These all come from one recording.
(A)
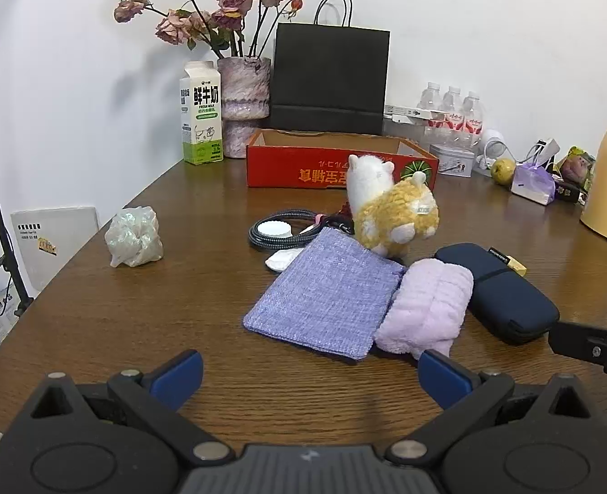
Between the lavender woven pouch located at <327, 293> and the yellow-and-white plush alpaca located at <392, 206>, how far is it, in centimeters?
9.6 centimetres
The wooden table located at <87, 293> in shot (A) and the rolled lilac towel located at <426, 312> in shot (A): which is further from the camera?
The wooden table.
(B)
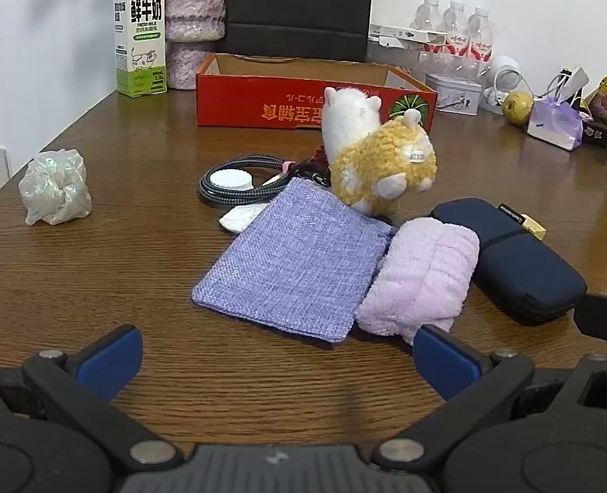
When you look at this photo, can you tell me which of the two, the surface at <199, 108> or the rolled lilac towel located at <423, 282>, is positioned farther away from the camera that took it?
The surface at <199, 108> is further away.
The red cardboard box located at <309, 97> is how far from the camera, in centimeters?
The camera is 52.6 centimetres from the red cardboard box located at <309, 97>.
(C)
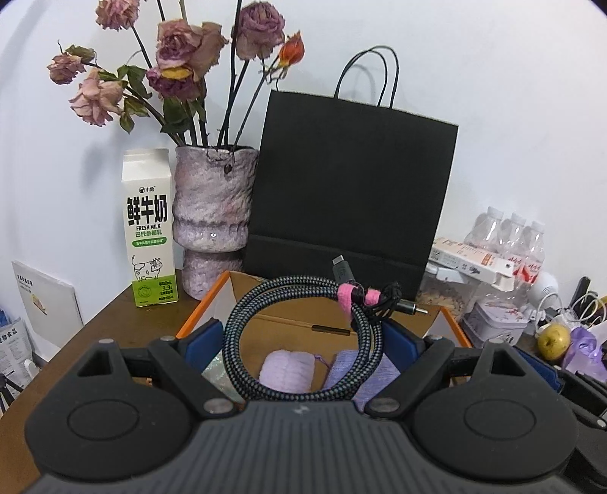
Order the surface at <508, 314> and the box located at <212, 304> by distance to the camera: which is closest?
Looks like the box located at <212, 304>.
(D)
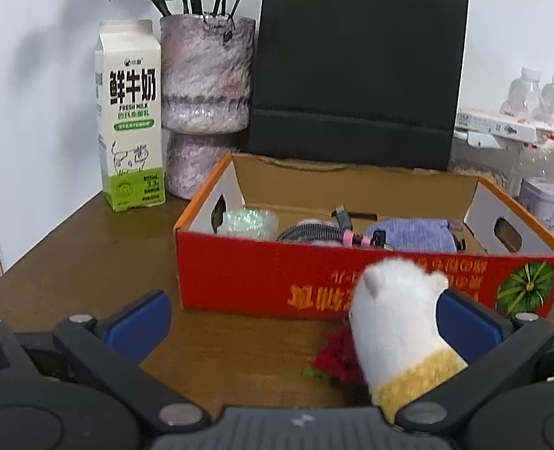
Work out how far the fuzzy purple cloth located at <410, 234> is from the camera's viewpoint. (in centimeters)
Maybe 39.8 centimetres.
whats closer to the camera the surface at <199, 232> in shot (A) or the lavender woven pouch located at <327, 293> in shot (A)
The lavender woven pouch located at <327, 293> in shot (A), by the look of it.
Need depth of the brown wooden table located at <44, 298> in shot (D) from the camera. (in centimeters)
The depth is 32.2 centimetres.
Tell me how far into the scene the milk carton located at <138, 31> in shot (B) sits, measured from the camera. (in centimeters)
61.0 centimetres from the camera.
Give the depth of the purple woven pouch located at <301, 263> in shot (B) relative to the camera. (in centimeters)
28.1 centimetres from the camera.
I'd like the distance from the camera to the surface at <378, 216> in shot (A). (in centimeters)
31.2 centimetres or so.
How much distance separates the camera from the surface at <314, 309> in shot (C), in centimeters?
40.4 centimetres or so.
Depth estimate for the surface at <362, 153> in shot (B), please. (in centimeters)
That's 31.1 centimetres.
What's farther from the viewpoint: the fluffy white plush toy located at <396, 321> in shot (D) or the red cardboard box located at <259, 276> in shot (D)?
The more distant is the red cardboard box.
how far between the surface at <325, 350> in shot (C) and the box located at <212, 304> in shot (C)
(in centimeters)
Around 16.5 centimetres, point to point.
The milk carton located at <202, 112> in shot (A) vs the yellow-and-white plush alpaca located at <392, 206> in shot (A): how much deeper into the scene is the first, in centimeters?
Estimated 37.5 centimetres.
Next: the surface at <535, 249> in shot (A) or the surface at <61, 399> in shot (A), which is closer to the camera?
That would be the surface at <61, 399> in shot (A).
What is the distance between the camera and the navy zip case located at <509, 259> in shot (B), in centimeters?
The navy zip case located at <509, 259> in shot (B) sits about 27.5 centimetres away.
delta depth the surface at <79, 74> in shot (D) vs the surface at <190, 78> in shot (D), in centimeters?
The surface at <79, 74> in shot (D) sits 13.2 centimetres further back.
